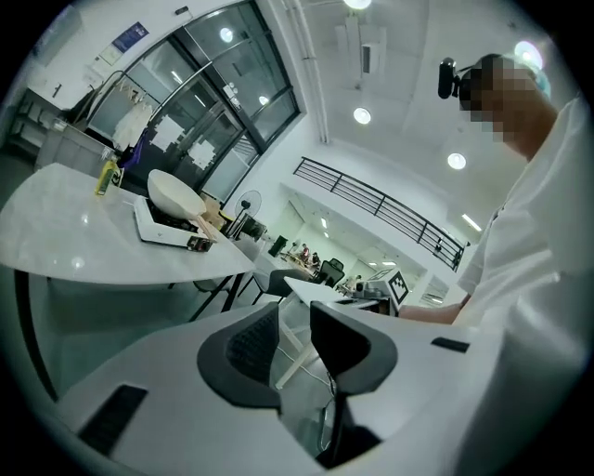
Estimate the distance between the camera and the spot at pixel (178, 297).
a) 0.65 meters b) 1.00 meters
b
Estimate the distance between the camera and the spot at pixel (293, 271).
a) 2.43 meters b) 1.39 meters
b
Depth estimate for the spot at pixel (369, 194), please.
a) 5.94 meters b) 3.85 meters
b
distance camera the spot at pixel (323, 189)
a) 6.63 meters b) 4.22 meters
b
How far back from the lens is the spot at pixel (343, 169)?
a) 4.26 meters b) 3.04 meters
a
